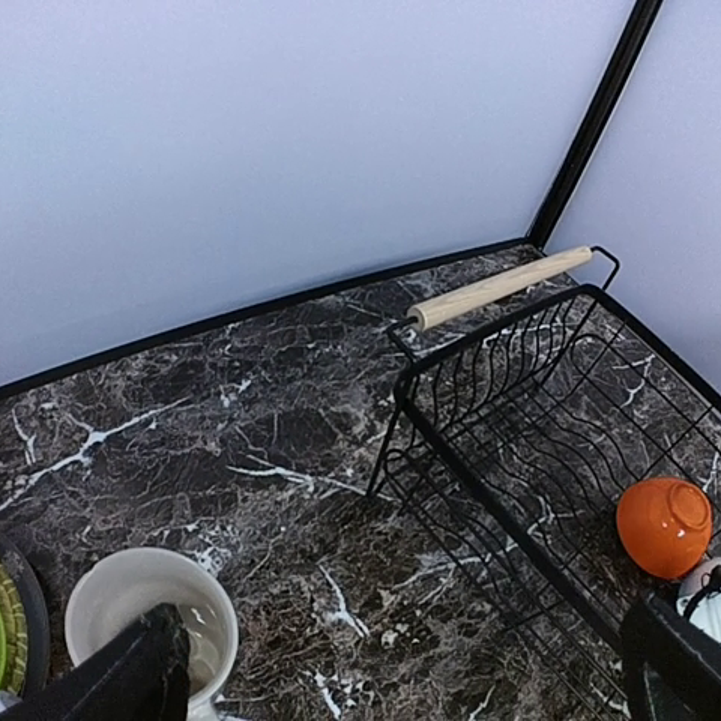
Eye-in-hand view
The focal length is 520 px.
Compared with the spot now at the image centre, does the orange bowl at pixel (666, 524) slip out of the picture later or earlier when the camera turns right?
later
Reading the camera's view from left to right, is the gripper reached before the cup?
no
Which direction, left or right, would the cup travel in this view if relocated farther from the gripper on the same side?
left
